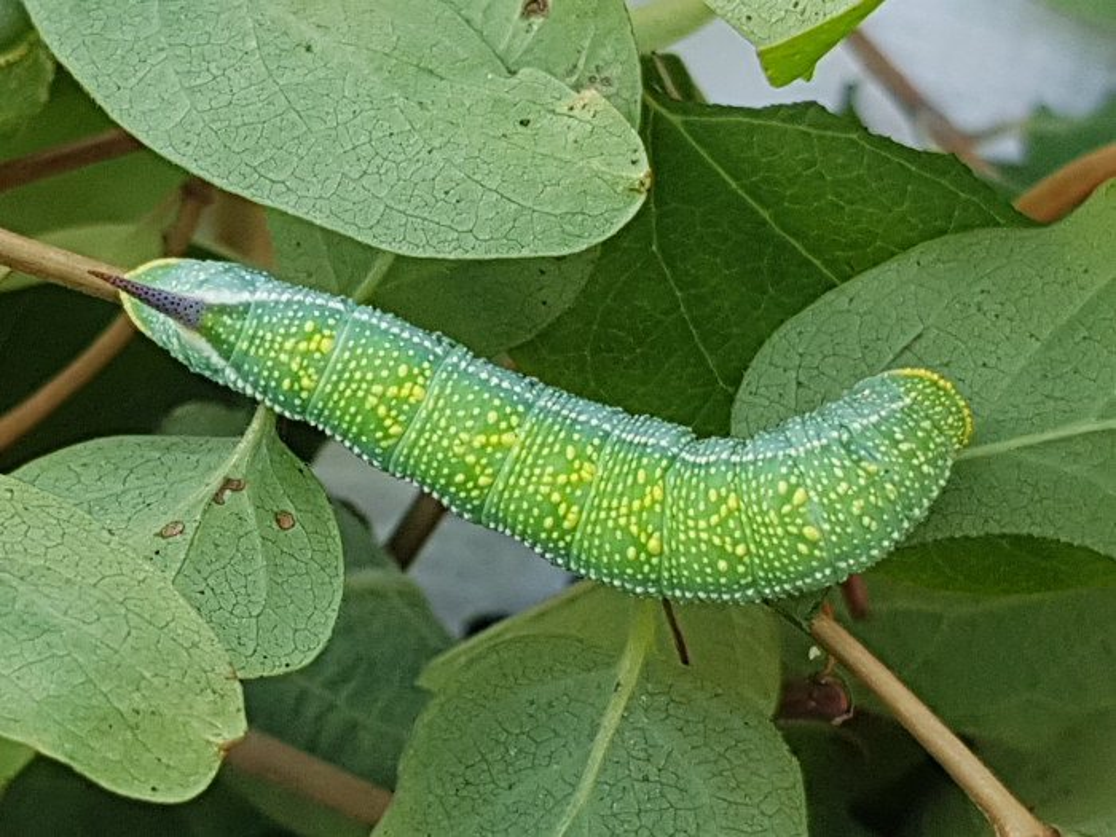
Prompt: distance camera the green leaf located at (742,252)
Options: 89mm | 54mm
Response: 89mm

